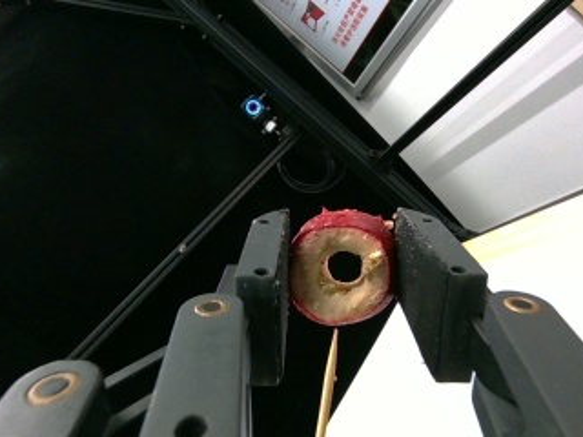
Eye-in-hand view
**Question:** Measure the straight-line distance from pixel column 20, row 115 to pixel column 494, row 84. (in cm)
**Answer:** 153.5 centimeters.

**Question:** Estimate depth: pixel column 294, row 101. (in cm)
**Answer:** 148.2 centimeters.

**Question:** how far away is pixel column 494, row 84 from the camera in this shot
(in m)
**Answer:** 1.345 meters.

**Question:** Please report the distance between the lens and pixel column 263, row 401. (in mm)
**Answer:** 1271 millimeters.

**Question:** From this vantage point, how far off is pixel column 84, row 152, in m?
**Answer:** 1.257 meters.

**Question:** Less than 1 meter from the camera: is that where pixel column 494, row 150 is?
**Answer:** No.

